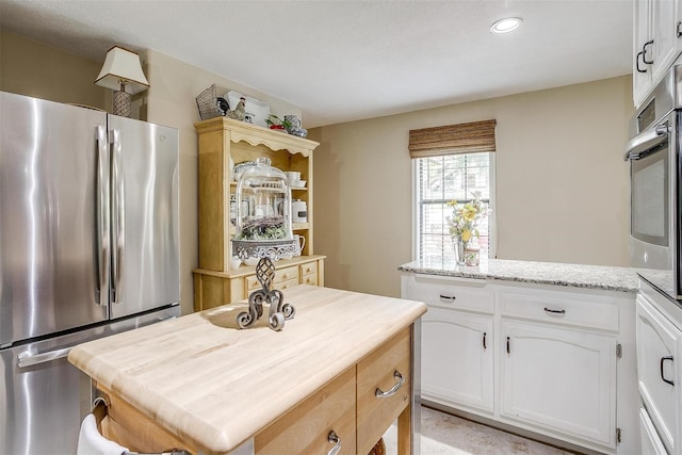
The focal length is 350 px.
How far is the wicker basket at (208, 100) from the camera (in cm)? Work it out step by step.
Endpoints: (206, 88), (212, 118)
True size ~ 23.9 cm
Size in pixels = sqrt((212 - 206)**2 + (118 - 88)**2) = 31 px
Depth = focal length * true size / size in pixels = 350 * 23.9 / 31 = 269.8 cm
